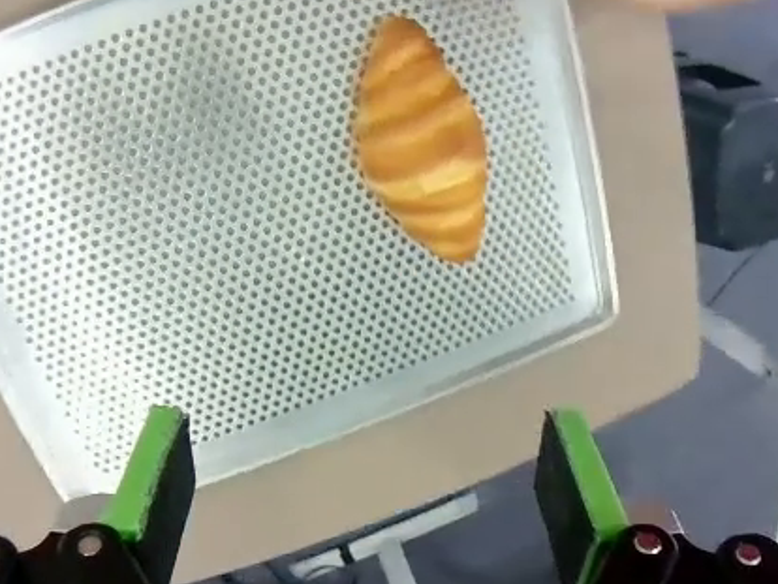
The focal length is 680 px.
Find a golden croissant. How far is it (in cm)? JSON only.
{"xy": [425, 138], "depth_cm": 35.6}
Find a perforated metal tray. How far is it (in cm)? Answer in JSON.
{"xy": [140, 226], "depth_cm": 37.9}
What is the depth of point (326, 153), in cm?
39.3
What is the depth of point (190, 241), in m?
0.389
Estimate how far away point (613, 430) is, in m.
1.737
